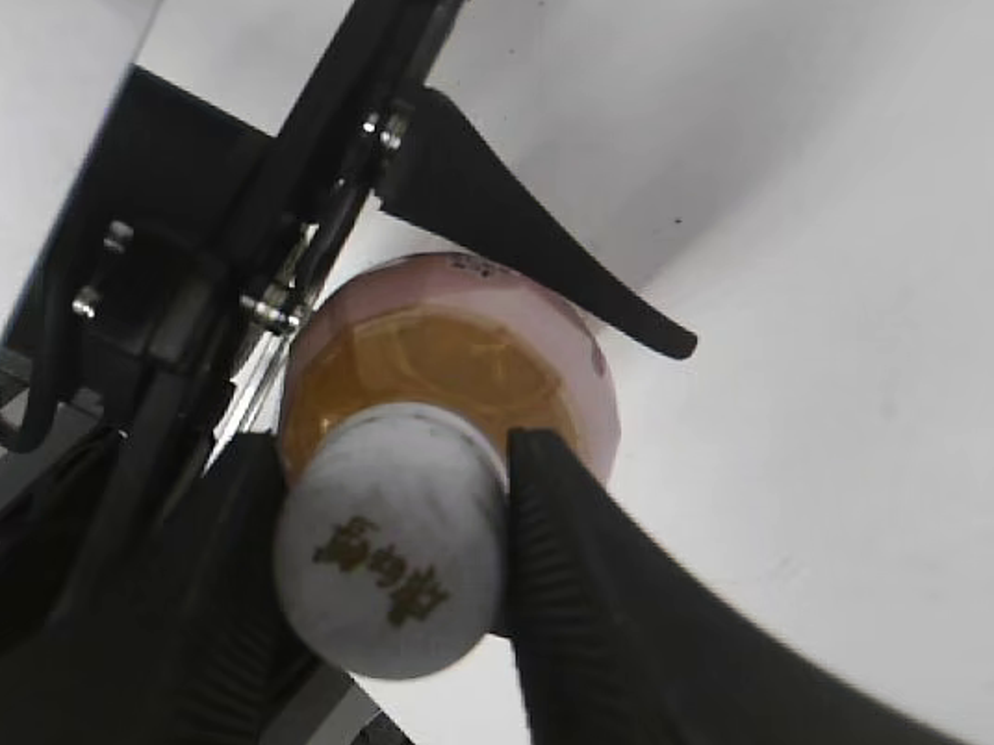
> How far away does the cap at pixel 386,545 sit from the point where this was shot?
A. 6 cm
B. 4 cm
C. 11 cm
C.
